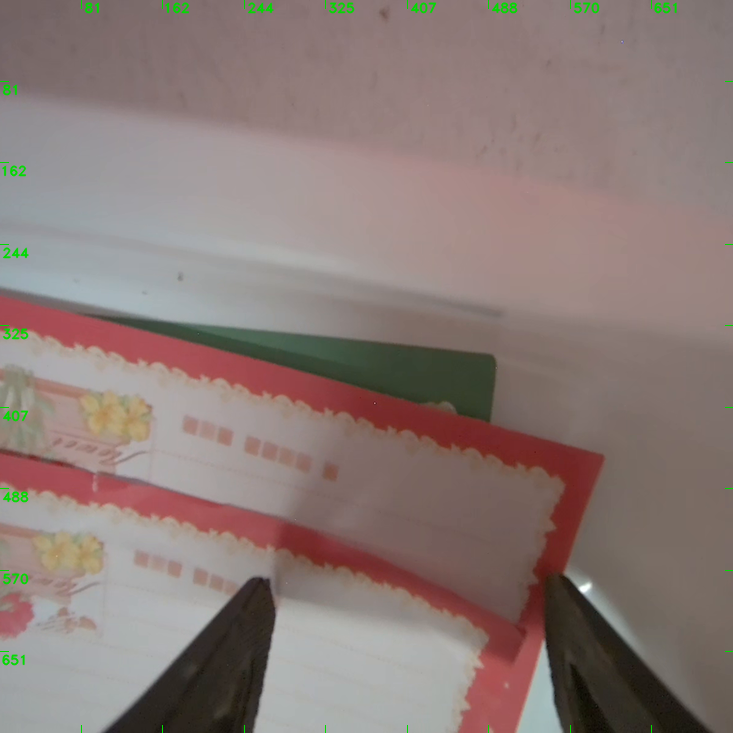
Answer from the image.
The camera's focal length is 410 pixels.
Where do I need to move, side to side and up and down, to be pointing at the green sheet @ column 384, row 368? left: 7 mm, then up: 44 mm
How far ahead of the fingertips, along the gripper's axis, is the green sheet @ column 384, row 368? 24 mm
